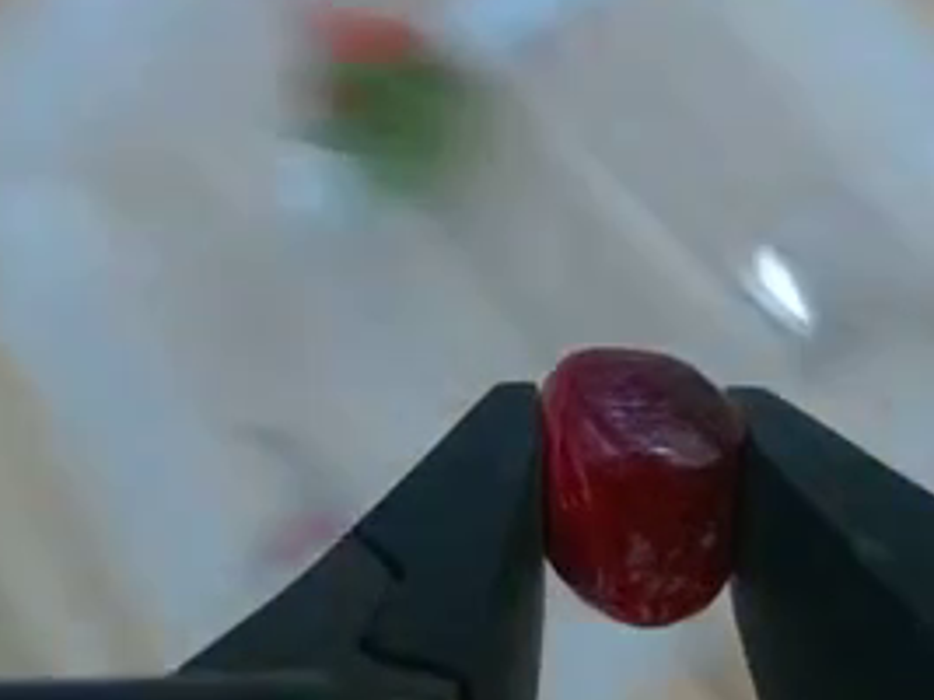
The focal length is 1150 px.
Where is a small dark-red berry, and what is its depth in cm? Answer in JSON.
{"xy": [641, 484], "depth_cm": 9.1}
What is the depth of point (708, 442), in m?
0.094
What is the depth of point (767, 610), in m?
0.091
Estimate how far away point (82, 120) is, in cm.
31.3
